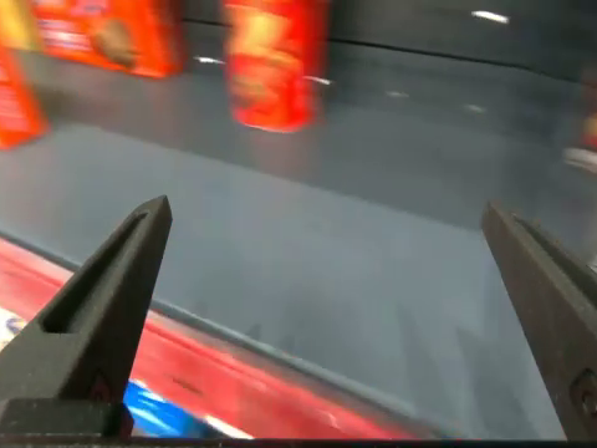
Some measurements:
Q1. In this image, which is closer: the spot at x=178, y=40 or the spot at x=505, y=385?
A1. The spot at x=505, y=385.

Q2. Quick one: depth of the spot at x=224, y=268?
A2. 24.5cm.

Q3. From the camera, how far is the spot at x=537, y=148?
A3. 36.4cm.

Q4. Of the spot at x=435, y=54 and the spot at x=110, y=41, which lies nearer to the camera?
A4. The spot at x=435, y=54.

Q5. Report the depth value at the spot at x=9, y=357.
A5. 7.0cm.

Q6. Let me check the distance from the spot at x=110, y=41 to the spot at x=435, y=54.
A6. 34.2cm.

